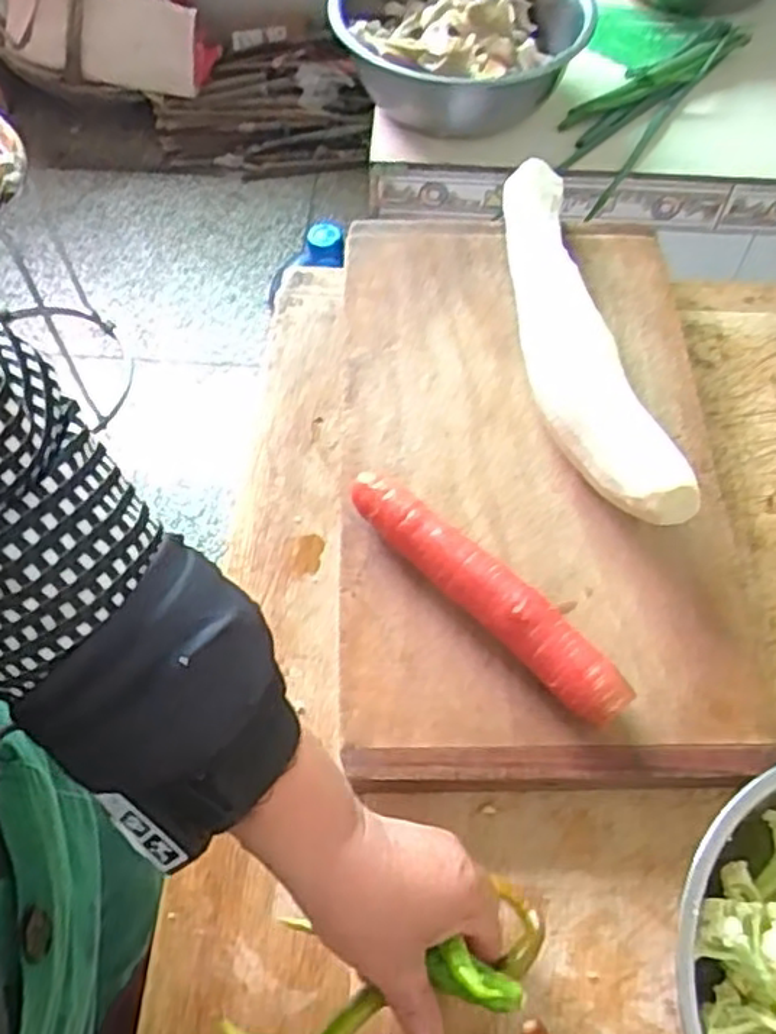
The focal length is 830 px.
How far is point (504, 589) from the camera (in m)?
0.46
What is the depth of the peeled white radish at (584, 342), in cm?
54.6
